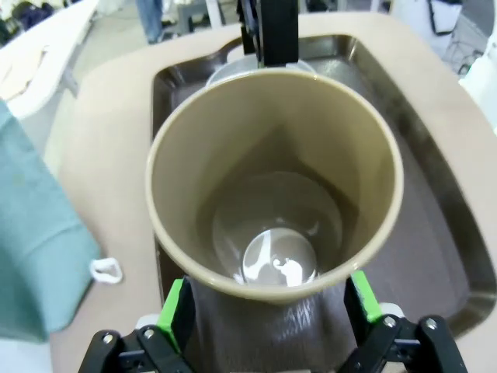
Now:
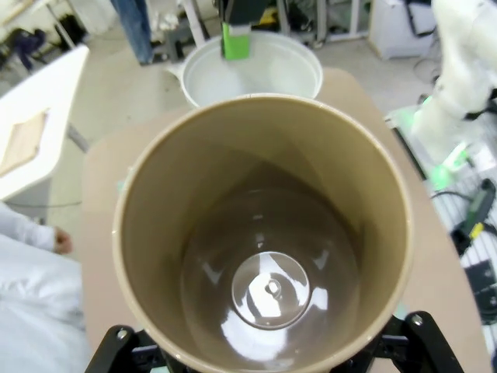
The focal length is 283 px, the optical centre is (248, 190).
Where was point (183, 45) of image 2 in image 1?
[196, 25]
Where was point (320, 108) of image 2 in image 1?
moved
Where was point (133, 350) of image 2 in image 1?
on the gripper
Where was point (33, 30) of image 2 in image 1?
[40, 4]
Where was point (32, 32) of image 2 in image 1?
[39, 5]
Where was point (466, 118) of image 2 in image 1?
out of view
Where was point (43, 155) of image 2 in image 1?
[37, 87]
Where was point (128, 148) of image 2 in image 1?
[140, 66]
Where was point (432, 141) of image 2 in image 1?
[484, 104]
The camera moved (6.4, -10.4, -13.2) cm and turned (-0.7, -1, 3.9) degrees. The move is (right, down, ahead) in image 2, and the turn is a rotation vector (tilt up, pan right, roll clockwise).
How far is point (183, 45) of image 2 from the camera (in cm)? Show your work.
Match in image 1: (196, 25)
Lens distortion: too large to triangulate
Depth ≈ 196.9 cm
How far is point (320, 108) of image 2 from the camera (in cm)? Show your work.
Match in image 1: it moved, so can't triangulate
Depth ≈ 10.3 cm
